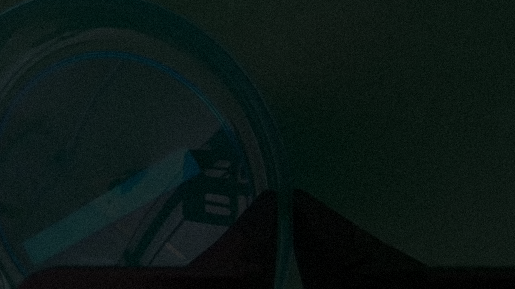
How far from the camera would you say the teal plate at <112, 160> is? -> ~12.2 centimetres.
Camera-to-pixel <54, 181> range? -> ~12.4 centimetres.
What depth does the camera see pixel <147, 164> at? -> ~12.2 centimetres.
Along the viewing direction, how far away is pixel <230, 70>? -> ~11.8 centimetres.
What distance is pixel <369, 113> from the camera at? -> ~11.6 centimetres.
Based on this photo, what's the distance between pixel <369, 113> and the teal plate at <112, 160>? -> ~10.4 centimetres.
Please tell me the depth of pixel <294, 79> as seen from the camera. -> ~11.6 centimetres.
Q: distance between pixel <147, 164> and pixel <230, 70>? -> ~5.1 centimetres.
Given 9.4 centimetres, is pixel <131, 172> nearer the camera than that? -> No.
